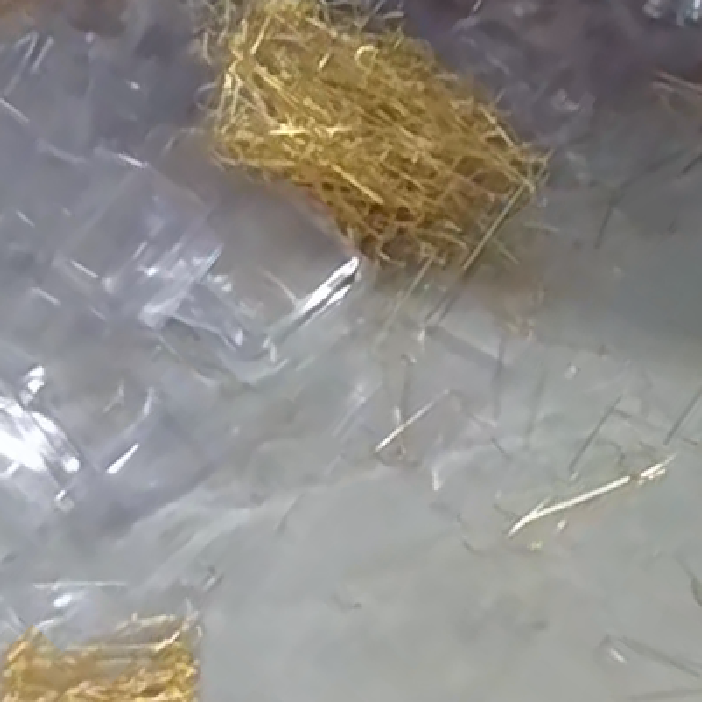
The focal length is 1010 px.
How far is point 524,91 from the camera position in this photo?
1.904ft

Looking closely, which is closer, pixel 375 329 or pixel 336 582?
pixel 336 582

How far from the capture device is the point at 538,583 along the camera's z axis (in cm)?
39.2

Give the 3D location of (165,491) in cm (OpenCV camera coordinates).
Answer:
(-7.9, 5.9, 42.5)

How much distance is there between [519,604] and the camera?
0.386 meters

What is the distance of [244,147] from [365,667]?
0.804 feet

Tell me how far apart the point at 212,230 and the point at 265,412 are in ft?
0.316

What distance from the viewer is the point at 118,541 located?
408 mm

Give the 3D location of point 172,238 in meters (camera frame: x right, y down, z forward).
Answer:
(-0.087, -0.054, 0.488)

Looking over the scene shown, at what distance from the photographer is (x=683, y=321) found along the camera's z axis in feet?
1.608

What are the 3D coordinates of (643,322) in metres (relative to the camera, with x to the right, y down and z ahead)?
(0.139, -0.013, 0.488)

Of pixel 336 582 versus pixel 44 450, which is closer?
pixel 336 582

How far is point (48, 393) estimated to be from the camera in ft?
1.487

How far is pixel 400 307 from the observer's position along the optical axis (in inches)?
19.36

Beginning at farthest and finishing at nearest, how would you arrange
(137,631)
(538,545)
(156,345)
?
(156,345) → (538,545) → (137,631)

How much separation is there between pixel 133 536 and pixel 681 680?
21.5 centimetres

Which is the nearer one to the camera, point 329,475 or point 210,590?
point 210,590

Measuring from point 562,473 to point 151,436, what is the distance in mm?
178

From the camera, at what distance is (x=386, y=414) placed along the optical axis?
44.9 cm

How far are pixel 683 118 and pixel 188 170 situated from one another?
0.985 feet

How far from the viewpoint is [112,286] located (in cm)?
48.5

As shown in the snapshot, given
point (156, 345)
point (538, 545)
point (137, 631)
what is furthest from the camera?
point (156, 345)

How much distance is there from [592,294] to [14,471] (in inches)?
11.17
